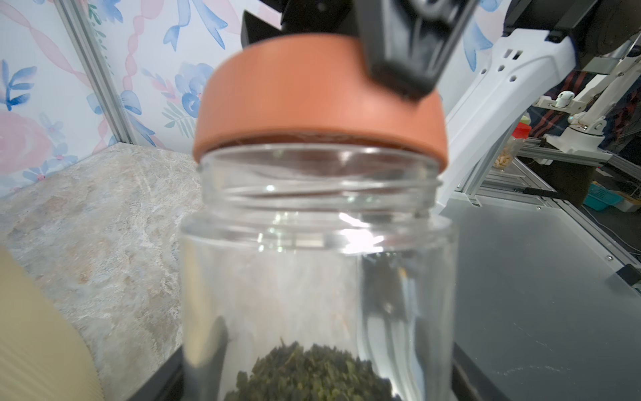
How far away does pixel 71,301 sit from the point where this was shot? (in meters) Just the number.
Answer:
0.303
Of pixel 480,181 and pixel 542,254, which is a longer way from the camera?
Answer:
pixel 480,181
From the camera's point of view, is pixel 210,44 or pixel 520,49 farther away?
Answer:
pixel 210,44
